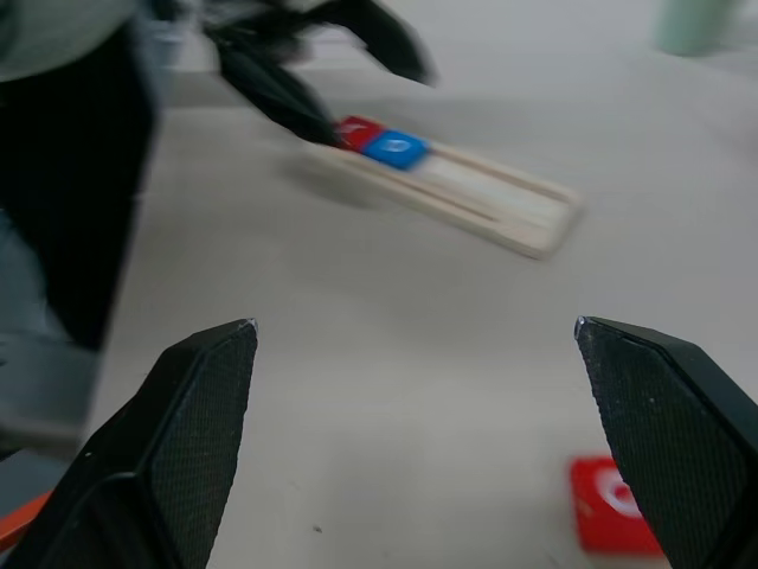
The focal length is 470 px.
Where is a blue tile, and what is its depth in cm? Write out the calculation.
Position in the image: (396, 148)
Endpoints: (374, 140), (421, 159)
Span in the image = sqrt((421 - 374)**2 + (159 - 140)**2) = 51 px
Actual span ~ 3.3 cm
Distance = focal length * actual span / span in the image = 470 * 3.3 / 51 = 30.4 cm
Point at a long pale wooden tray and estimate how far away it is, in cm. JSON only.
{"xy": [533, 231], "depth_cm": 24.8}
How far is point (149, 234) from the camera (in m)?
0.26
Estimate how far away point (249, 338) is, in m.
0.10
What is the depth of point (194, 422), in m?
0.07
